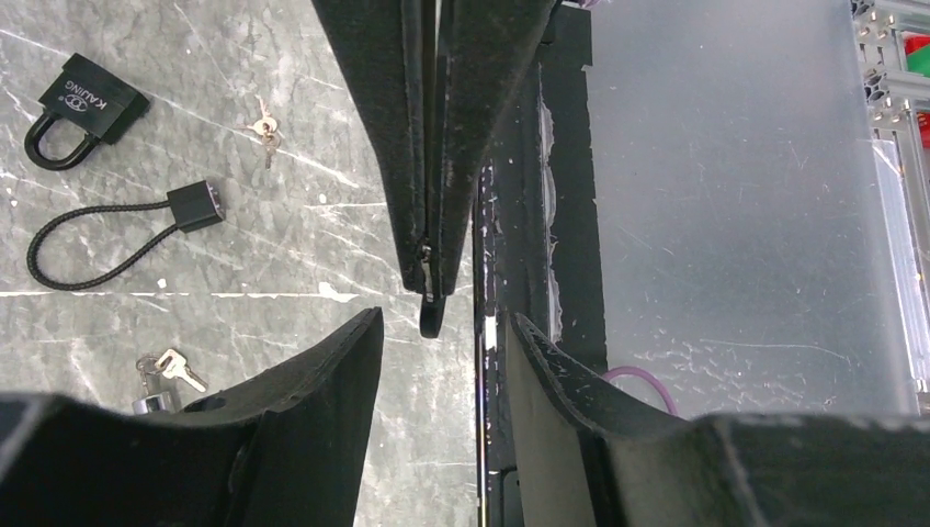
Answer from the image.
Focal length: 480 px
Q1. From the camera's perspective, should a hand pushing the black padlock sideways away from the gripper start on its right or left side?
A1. right

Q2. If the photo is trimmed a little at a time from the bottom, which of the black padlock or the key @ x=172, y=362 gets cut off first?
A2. the key

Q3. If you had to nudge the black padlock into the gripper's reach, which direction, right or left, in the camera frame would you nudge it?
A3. right

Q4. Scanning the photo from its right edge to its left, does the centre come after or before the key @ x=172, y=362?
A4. before

